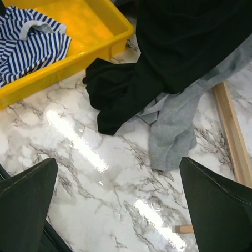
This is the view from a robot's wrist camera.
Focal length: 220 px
### Measure how far the black garment located at (197, 45) is from the gripper's fingertips.
0.295m

